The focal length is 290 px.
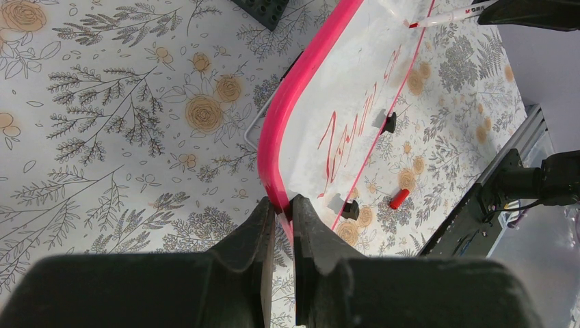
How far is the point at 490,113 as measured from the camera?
627 mm

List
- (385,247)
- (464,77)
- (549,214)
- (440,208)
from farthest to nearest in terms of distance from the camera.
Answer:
(549,214) → (464,77) → (440,208) → (385,247)

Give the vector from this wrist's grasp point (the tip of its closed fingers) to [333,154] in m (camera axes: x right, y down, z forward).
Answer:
(0.027, -0.027, 0.027)

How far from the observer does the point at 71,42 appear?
0.252 m

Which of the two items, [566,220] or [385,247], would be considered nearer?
[385,247]

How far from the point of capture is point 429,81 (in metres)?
0.519

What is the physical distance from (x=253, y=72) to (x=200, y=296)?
33.5cm

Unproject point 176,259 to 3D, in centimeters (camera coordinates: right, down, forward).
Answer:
(-1.3, 1.1, 3.3)

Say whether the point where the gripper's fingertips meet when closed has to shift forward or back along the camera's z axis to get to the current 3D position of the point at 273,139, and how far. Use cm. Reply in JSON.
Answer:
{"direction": "back", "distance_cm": 5.0}

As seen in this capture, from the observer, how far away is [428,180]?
0.497 metres

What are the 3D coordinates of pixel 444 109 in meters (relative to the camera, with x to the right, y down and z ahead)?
(0.283, -0.106, 0.539)

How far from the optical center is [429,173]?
19.62 inches

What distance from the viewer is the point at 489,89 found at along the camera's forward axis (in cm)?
63.3

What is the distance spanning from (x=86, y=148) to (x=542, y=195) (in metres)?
0.695

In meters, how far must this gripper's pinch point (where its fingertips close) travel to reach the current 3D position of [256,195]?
0.185

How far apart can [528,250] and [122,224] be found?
81.4 centimetres

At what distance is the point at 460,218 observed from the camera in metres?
0.534

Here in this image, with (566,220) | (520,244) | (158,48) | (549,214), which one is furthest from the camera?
(566,220)

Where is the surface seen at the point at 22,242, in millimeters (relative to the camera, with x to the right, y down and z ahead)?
(-209, 58, 226)

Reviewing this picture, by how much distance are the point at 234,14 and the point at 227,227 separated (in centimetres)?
24.0

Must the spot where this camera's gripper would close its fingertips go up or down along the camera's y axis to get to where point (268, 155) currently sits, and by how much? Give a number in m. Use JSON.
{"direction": "up", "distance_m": 0.023}

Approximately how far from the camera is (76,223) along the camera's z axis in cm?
24.4

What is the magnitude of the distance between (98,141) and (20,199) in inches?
2.75

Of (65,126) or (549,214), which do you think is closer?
(65,126)

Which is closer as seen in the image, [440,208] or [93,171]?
[93,171]

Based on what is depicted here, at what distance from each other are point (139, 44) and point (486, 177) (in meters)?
0.639

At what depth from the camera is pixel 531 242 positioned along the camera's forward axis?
0.676 m
